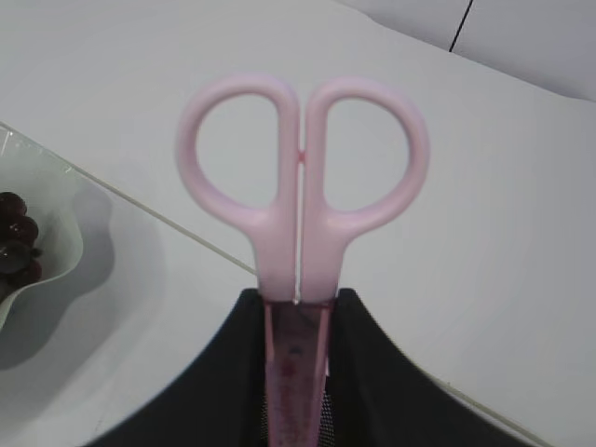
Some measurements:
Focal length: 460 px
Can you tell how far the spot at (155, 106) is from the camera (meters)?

0.497 meters or so.

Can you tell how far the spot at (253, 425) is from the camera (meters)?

0.091 meters or so.

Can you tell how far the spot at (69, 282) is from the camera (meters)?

0.325 meters or so.

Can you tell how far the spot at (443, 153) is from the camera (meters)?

0.520 meters or so.

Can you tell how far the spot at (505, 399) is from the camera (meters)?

0.314 meters or so.

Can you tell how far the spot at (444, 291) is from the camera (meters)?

0.375 meters or so.

